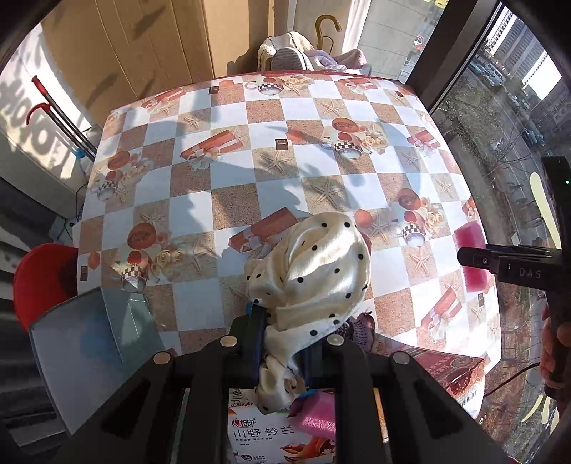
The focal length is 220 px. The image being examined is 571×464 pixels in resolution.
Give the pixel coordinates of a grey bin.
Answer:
(89,353)

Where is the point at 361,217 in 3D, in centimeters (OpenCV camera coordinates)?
(11.7, -3.7, 30.1)

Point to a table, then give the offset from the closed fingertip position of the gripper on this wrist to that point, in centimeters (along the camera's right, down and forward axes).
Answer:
(200, 200), offset (-11.3, -9.6, 16.2)

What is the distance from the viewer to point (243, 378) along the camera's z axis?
0.210 feet

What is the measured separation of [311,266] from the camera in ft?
0.28

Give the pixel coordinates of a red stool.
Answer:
[39,275]

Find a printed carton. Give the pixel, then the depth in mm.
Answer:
(264, 428), 164 mm

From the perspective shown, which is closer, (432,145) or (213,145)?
(213,145)

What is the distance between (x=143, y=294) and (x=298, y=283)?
0.26 m

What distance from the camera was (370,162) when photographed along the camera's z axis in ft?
1.08

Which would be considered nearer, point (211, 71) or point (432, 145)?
point (432, 145)

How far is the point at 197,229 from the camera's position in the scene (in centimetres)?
28.1

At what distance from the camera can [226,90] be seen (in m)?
0.35

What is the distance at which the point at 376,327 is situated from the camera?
262 millimetres

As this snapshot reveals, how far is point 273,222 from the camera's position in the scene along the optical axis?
0.29m

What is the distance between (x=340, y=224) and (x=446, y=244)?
1.108ft

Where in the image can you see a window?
(500,118)

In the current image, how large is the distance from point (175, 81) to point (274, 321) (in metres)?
0.69

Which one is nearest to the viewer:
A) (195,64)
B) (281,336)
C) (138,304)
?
(281,336)

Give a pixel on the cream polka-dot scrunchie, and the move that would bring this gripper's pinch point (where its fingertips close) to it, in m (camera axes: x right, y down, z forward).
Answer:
(311, 271), offset (0.012, -0.023, -0.044)

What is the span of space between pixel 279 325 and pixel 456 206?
0.43 meters

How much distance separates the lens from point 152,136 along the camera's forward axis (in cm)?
31.8

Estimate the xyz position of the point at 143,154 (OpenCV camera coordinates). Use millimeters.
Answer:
(-239, -156, 308)
